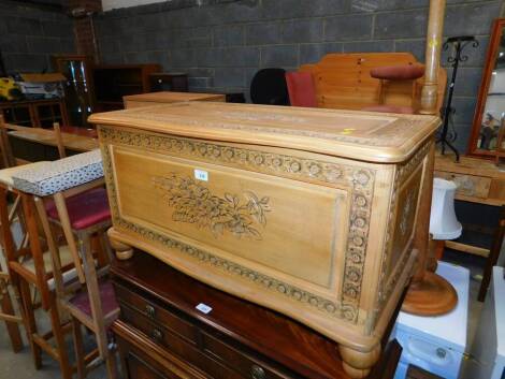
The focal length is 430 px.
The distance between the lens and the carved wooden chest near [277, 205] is 102.7 cm.
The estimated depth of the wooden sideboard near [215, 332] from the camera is 123.2 cm.
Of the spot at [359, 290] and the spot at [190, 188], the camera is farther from the spot at [190, 188].
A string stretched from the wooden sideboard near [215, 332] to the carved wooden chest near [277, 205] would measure 45.9 cm.
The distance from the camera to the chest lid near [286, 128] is 103.5 cm.
